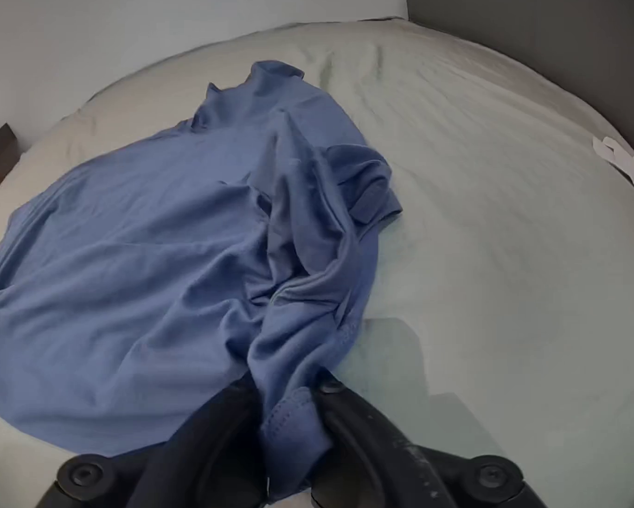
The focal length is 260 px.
Prompt: How far does the spot at [507, 263] lie from the point of view of this shot (m)? Round it. Answer in a sentence.
Response: The distance between the lens and the spot at [507, 263] is 0.14 m.

Prompt: How far does the spot at [413, 107] lie from the point of view of this shot (m)? Round it. Answer in a sentence.
Response: The distance between the lens and the spot at [413, 107] is 0.25 m.

Prompt: How far does the spot at [318, 115] lie from the point of view of this shot (m)? Round it. Answer in a sentence.
Response: The distance between the lens and the spot at [318, 115] is 0.22 m.

Prompt: How far does the spot at [307, 81] lie from the point of view of this shot (m)? Round it. Answer in a sentence.
Response: The distance between the lens and the spot at [307, 81] is 0.33 m.

